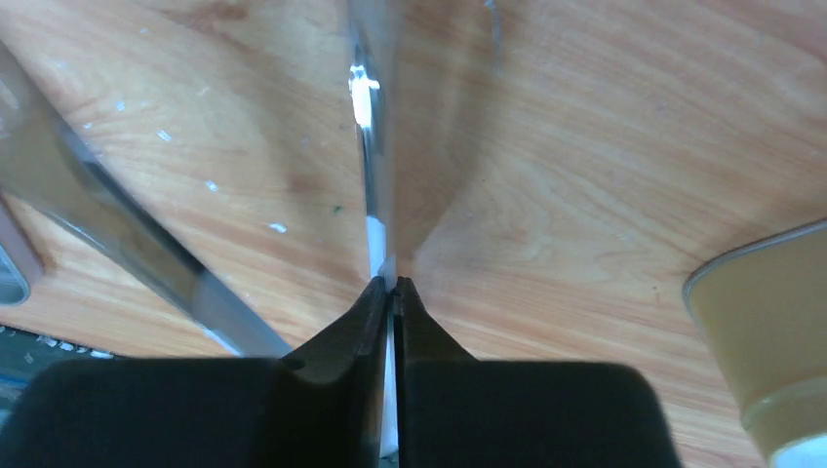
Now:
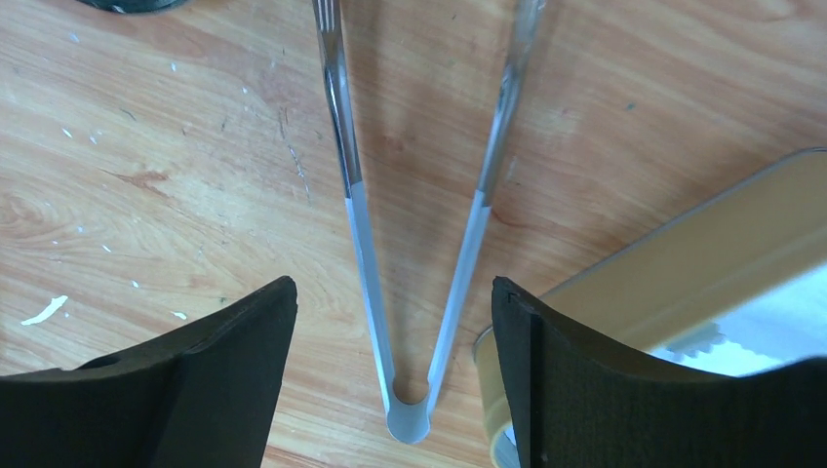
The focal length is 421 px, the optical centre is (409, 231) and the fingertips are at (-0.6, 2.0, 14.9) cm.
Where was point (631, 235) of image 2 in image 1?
out of view
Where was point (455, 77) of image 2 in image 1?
out of view
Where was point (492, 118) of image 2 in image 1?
out of view
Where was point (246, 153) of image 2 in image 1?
out of view
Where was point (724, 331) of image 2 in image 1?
out of view
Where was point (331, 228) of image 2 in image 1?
[523, 105]
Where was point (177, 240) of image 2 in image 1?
[269, 123]
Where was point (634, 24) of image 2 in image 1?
out of view
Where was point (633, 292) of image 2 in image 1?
out of view
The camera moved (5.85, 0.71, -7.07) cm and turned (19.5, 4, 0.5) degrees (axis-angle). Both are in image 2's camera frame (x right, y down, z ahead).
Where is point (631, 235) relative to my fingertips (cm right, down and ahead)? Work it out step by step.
In image 1: out of view, so can't triangulate
Depth: about 18.7 cm
Right of the camera = (x - centre x) * depth / focal length = (631 - 409) * 18.7 / 421 = 9.9 cm
Down from the camera = (y - centre y) * depth / focal length = (235 - 231) * 18.7 / 421 = 0.2 cm
From the fingertips = (right, down, depth) - fingertips = (9.9, 0.2, 18.7) - (-0.6, 2.0, 14.9) = (10.5, -1.8, 3.8) cm
Between the fingers? no
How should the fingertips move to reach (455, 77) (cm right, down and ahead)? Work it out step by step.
In image 1: out of view, so can't triangulate
Depth: about 16.5 cm
Right of the camera = (x - centre x) * depth / focal length = (455 - 409) * 16.5 / 421 = 1.8 cm
Down from the camera = (y - centre y) * depth / focal length = (77 - 231) * 16.5 / 421 = -6.0 cm
From the fingertips = (right, down, depth) - fingertips = (1.8, -6.0, 16.5) - (-0.6, 2.0, 14.9) = (2.4, -8.0, 1.6) cm
Between the fingers? no
